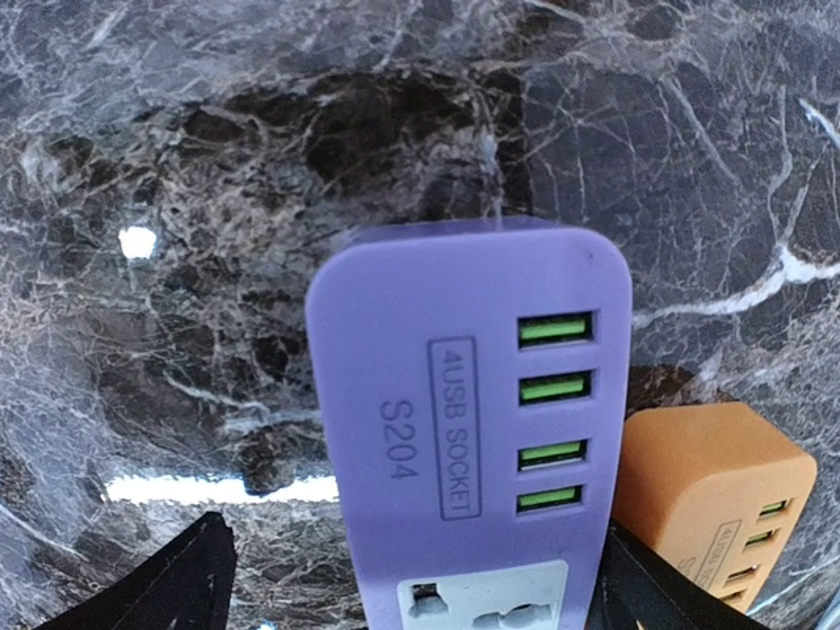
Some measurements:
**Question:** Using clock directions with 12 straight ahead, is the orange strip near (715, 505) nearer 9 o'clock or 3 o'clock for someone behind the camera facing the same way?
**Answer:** 3 o'clock

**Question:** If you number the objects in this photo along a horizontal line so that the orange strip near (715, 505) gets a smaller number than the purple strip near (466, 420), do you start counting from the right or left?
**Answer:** right

